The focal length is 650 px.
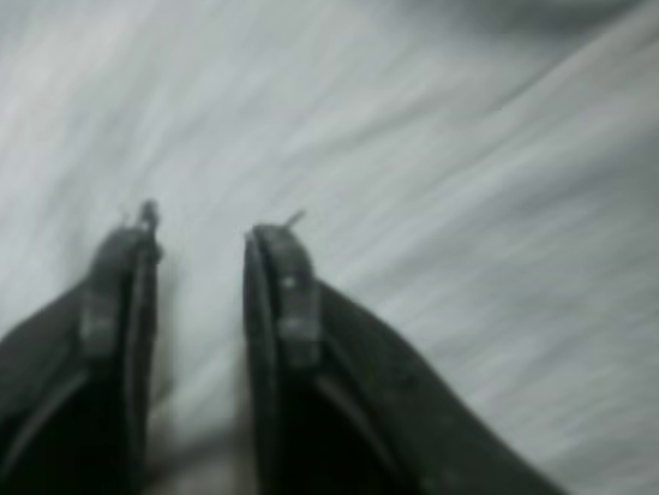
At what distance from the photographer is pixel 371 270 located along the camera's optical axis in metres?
0.193

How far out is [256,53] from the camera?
0.189 meters

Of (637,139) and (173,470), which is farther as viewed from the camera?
(637,139)

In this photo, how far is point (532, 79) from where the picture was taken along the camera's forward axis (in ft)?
0.719

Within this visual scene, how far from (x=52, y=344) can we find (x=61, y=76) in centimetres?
11.2

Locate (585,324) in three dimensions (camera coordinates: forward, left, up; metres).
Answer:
(0.212, -0.075, -0.024)

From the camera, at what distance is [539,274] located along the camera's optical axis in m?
0.210

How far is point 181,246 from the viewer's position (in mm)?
176

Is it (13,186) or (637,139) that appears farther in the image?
(637,139)

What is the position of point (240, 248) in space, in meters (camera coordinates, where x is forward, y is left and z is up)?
(0.181, 0.025, 0.000)

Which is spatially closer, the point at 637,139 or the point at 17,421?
the point at 17,421

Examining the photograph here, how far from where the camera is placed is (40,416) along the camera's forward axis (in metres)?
0.071

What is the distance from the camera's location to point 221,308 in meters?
0.177

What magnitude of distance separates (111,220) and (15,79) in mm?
44

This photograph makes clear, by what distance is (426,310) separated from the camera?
0.197m

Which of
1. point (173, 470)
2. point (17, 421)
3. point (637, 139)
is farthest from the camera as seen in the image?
point (637, 139)

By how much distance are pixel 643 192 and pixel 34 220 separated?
0.183 m

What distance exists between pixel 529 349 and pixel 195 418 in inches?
4.04

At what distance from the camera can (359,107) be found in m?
0.198

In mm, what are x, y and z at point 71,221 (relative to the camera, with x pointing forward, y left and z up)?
(166, 68, 7)

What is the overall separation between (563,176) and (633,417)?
0.250ft

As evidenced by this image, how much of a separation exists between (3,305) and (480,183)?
141 millimetres

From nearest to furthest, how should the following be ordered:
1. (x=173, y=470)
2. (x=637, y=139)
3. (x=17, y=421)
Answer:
1. (x=17, y=421)
2. (x=173, y=470)
3. (x=637, y=139)
